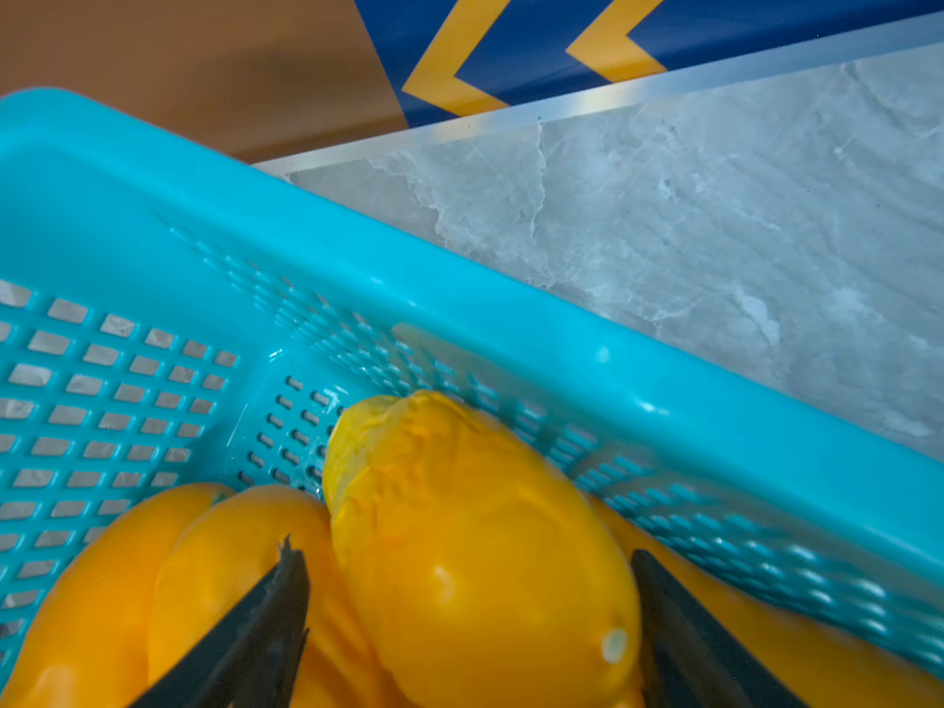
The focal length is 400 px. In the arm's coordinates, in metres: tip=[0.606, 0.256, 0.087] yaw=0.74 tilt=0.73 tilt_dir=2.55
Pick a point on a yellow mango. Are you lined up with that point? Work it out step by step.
Yellow mango: at (484, 509)
Going straight down, the gripper lands at: (469, 572)
Error right in the image ≈ 0.007 m
Error up in the image ≈ 0.017 m
Image right, in the arm's axes = (cos(yaw), sin(yaw)) = (cos(0.74), sin(0.74)) = (0.738, 0.674)
Image up, in the arm's axes = (-sin(yaw), cos(yaw)) = (-0.674, 0.738)
Move = error right × image right + error up × image up = 0.007 × (0.738, 0.674) + 0.017 × (-0.674, 0.738) = (-0.006, 0.017) m
Goal = tip + move = (0.606, 0.256) + (-0.006, 0.017) = (0.600, 0.273) m
Length of the move = √((-0.006)² + 0.017²) = 0.018 m
Lined up (within 0.02 m)? 0.018 < 0.02, so yes
